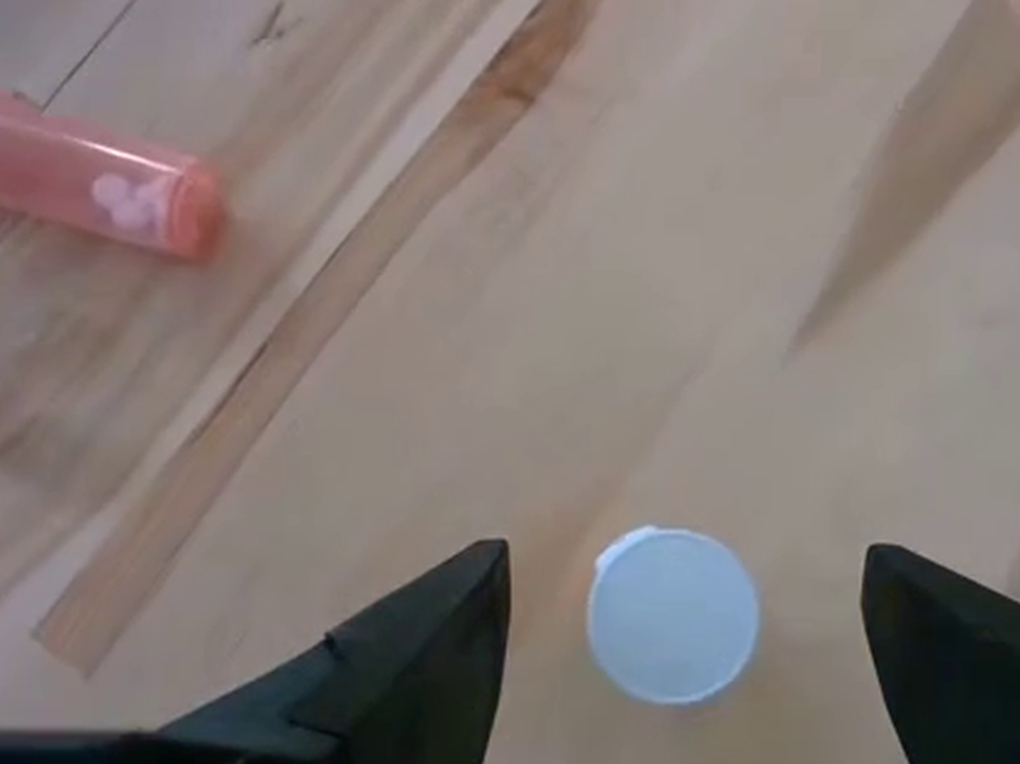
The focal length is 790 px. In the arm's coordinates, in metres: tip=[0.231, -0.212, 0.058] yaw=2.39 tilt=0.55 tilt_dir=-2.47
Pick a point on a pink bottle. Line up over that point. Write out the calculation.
Pink bottle: pixel (54, 169)
Going straight down, the gripper lands at: (642, 589)
Offset right in the picture ≈ -0.138 m
Offset up in the picture ≈ 0.094 m
Picture right, in the arm's axes = (cos(yaw), sin(yaw)) = (cos(2.39), sin(2.39)) = (-0.731, 0.683)
Picture up, in the arm's axes = (-sin(yaw), cos(yaw)) = (-0.683, -0.731)
Move = offset right · picture right + offset up · picture up = -0.138 · (-0.731, 0.683) + 0.094 · (-0.683, -0.731) = (0.037, -0.163) m
Target = tip + move = (0.231, -0.212) + (0.037, -0.163) = (0.268, -0.375) m
Length of the move = √(0.037² + (-0.163)²) = 0.167 m
Lined up before moving (within 0.02 m)? 0.167 ≥ 0.02, so no
